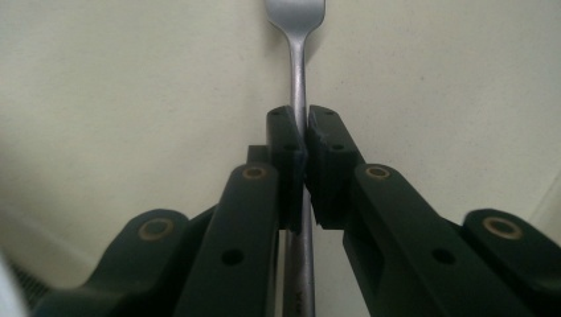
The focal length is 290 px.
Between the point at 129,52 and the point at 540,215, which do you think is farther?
the point at 540,215

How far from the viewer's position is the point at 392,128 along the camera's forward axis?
13.2 centimetres

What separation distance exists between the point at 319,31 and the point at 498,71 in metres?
0.092

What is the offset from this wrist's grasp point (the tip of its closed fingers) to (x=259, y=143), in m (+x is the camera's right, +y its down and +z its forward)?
(-0.014, -0.002, 0.015)

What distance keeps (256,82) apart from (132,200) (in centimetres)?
7.0

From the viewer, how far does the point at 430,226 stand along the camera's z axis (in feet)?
0.199

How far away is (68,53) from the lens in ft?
0.370

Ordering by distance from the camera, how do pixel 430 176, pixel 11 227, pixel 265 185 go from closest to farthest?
pixel 265 185, pixel 11 227, pixel 430 176

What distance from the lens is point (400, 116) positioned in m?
0.133

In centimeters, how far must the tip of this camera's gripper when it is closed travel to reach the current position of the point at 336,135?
2.1

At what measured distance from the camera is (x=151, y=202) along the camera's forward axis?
117 mm

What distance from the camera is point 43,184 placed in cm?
11.1

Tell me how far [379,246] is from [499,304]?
0.93 inches

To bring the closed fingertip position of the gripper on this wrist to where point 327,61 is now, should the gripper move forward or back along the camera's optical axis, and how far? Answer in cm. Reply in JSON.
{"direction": "forward", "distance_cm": 2.0}

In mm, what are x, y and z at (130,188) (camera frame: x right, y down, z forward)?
(-61, 12, 116)

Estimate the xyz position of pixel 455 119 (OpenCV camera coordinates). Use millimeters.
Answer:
(84, -19, 137)

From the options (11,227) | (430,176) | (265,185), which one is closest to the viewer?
(265,185)

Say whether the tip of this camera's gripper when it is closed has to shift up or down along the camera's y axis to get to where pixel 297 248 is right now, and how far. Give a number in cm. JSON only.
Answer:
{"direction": "down", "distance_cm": 3.3}

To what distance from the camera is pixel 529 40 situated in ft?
0.471

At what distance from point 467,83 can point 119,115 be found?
159 millimetres

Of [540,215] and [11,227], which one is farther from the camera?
[540,215]

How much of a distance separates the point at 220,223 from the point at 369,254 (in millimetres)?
39

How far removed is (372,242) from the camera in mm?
73

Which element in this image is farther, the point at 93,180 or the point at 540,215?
the point at 540,215

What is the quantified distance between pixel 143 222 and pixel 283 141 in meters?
0.044

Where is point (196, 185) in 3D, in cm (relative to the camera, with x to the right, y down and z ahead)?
(-3.5, 1.1, 11.9)

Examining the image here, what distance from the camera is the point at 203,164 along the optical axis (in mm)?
120
